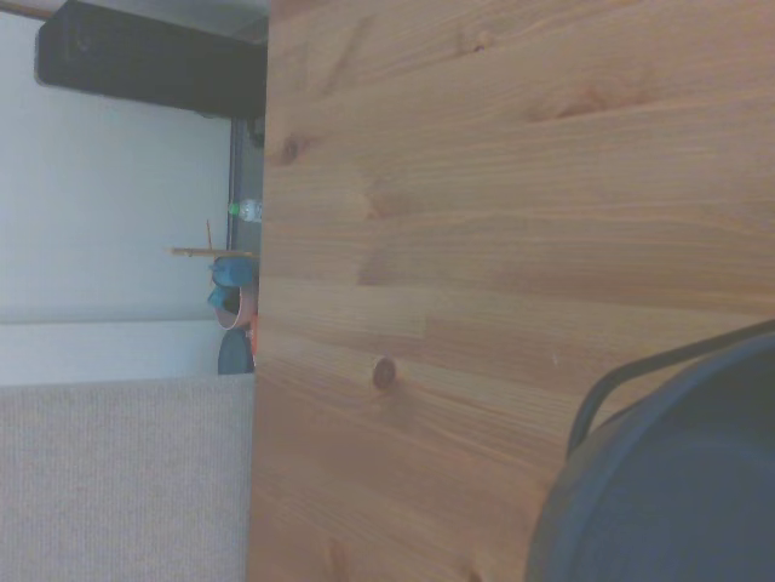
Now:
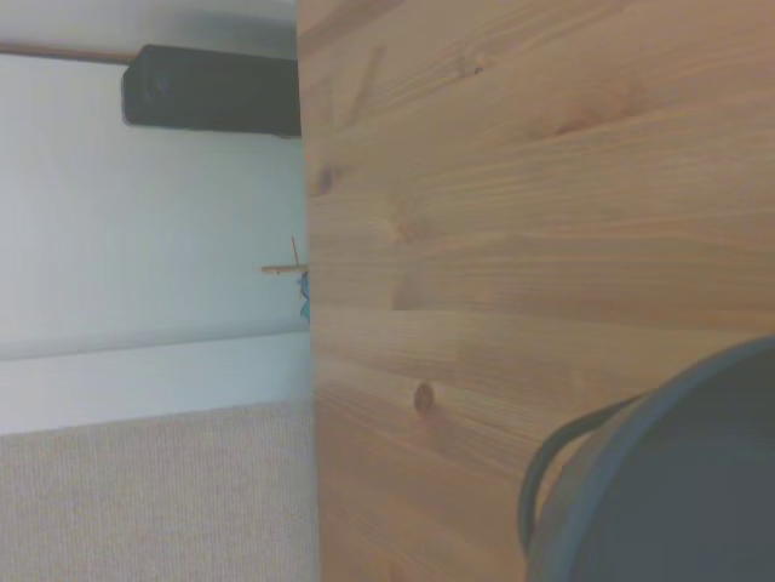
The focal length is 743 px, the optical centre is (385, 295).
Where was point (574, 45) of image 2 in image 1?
[584, 31]
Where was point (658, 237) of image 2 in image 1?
[658, 221]
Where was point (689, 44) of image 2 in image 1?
[706, 38]
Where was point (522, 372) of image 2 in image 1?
[500, 350]
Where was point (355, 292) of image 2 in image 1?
[315, 266]
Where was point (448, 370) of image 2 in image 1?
[417, 347]
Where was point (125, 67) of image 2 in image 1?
[41, 22]
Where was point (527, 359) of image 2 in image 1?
[506, 337]
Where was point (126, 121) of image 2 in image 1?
[39, 81]
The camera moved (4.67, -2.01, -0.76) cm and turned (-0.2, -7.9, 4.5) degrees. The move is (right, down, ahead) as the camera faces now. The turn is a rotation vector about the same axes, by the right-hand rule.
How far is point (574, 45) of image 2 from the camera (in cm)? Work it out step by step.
In image 1: (584, 31)
Lens distortion: small
Without the rotation = (584, 31) rotated by (0.2, 7.9, -4.5) degrees = (676, -4)
Parallax in x = 676 - 574 = 102 px
Pixels from centre = 676 - 385 = 291 px
Depth = (focal length * move right - pixels from centre * move ahead) / parallax = (743 * 4.67 - 291 * (-0.76)) / 102 = (3469.81 - (-221.16)) / 102 = 3690.97 / 102 = 36.2 cm
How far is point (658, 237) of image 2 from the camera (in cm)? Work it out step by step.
In image 1: (658, 221)
Lens distortion: small
Without the rotation = (658, 221) rotated by (0.2, 7.9, -4.5) degrees = (774, 187)
Parallax in x = 774 - 658 = 116 px
Pixels from centre = 774 - 385 = 389 px
Depth = (focal length * move right - pixels from centre * move ahead) / parallax = (743 * 4.67 - 389 * (-0.76)) / 116 = (3469.81 - (-295.64)) / 116 = 3765.45 / 116 = 32.5 cm
